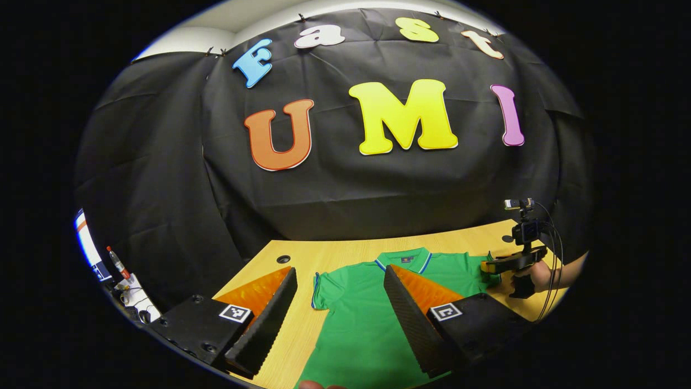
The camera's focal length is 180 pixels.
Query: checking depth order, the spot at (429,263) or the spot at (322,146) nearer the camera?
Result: the spot at (429,263)
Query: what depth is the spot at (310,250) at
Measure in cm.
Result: 60.6 centimeters
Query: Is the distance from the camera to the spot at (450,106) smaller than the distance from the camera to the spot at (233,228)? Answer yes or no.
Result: yes
